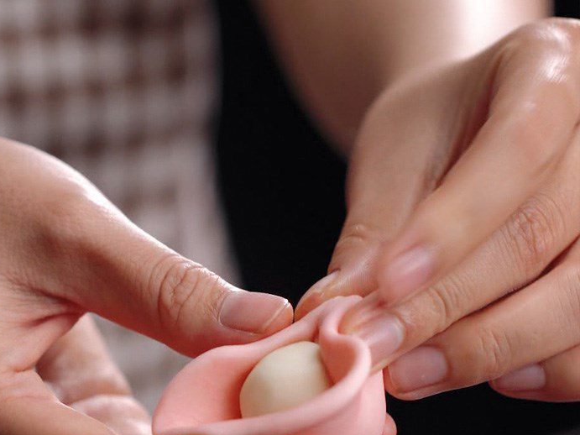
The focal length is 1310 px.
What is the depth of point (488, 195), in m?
0.330
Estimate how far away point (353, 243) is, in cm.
36.3
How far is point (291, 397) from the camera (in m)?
0.317
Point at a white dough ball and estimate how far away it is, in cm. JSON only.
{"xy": [284, 379], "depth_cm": 31.7}
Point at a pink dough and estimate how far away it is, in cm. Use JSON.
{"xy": [305, 422], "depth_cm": 29.7}
